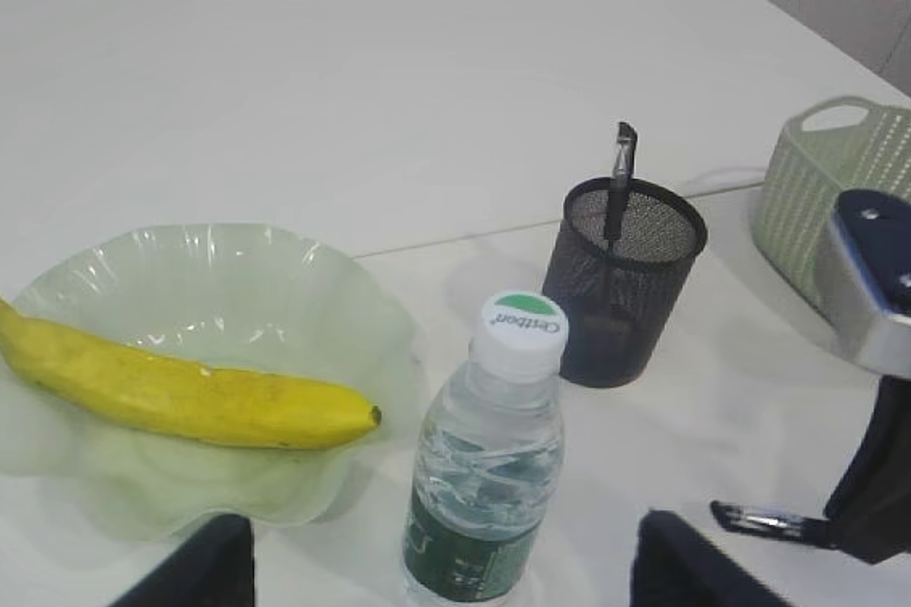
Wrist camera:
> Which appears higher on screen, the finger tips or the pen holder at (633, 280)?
The pen holder at (633, 280) is higher in the photo.
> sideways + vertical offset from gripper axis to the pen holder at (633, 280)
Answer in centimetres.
Go 10.8 centimetres to the right and 4.4 centimetres down.
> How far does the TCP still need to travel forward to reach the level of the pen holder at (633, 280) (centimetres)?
Roughly 32.7 centimetres ahead of the tips.
